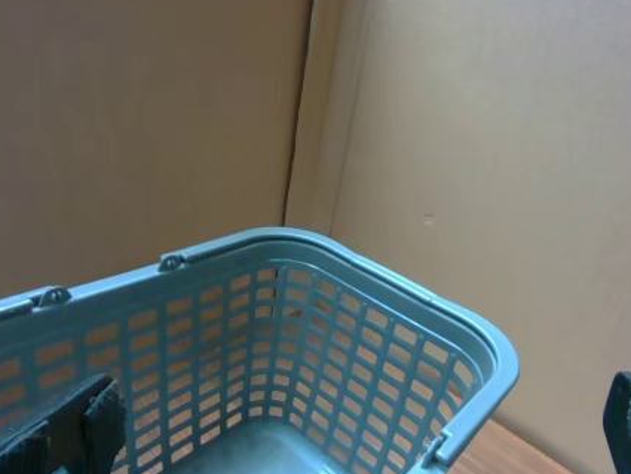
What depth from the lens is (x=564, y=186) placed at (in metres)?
0.572

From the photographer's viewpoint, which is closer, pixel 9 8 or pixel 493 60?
pixel 9 8

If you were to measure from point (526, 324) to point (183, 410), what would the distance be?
1.492 feet

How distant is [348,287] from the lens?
50.7 centimetres

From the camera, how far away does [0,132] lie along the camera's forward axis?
19.10 inches

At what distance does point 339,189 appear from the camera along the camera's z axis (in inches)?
32.92

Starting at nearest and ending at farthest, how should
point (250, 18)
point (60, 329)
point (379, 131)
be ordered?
point (60, 329), point (250, 18), point (379, 131)

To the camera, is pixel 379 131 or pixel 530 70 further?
pixel 379 131

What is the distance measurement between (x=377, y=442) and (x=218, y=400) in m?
0.190

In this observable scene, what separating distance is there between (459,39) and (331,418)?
0.510 metres

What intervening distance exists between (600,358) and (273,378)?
16.44 inches

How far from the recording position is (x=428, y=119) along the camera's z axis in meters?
0.685

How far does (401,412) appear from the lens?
0.486 meters

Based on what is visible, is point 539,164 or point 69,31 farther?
point 539,164

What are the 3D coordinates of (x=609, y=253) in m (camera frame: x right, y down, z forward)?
(0.359, 0.020, 0.552)

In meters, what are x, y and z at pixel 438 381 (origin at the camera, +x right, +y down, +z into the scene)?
(0.118, 0.137, 0.449)

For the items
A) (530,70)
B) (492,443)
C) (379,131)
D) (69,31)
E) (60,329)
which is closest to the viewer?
(60,329)

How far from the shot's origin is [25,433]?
0.075 meters

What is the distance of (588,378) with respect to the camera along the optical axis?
60.3cm

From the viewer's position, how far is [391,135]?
73.8 cm

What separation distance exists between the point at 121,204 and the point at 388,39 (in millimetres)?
436

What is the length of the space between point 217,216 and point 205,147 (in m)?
0.105

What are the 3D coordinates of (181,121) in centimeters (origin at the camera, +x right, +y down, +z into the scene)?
(-16.3, -14.3, 61.1)
